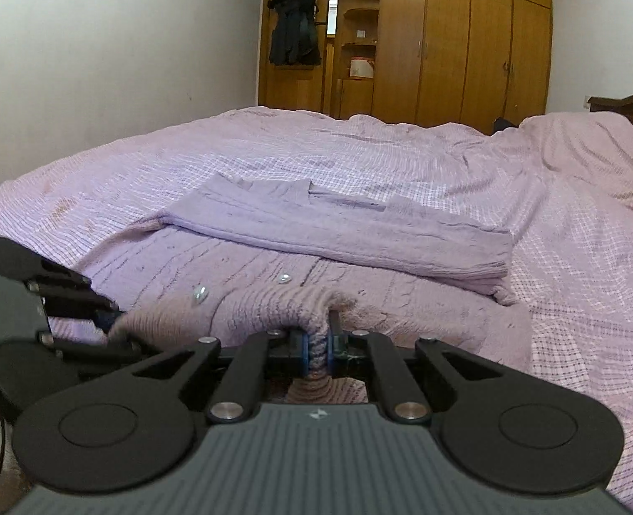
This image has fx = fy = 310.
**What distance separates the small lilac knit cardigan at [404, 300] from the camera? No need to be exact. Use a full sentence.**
The small lilac knit cardigan at [404, 300] appears at a camera distance of 1ft.

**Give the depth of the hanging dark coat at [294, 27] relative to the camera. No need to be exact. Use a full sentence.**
The distance from the camera to the hanging dark coat at [294, 27] is 9ft.

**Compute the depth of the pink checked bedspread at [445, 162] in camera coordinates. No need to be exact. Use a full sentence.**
The estimated depth of the pink checked bedspread at [445, 162] from the camera is 3ft.

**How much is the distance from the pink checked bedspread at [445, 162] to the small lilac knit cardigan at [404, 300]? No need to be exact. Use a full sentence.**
distance from the pink checked bedspread at [445, 162] to the small lilac knit cardigan at [404, 300] is roughly 2ft

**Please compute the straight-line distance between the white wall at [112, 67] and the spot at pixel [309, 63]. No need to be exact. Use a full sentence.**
Taking depth into account, the white wall at [112, 67] and the spot at pixel [309, 63] are 7ft apart.

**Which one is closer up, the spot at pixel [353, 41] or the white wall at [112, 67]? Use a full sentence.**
Out of the spot at pixel [353, 41] and the white wall at [112, 67], closest to the camera is the white wall at [112, 67].

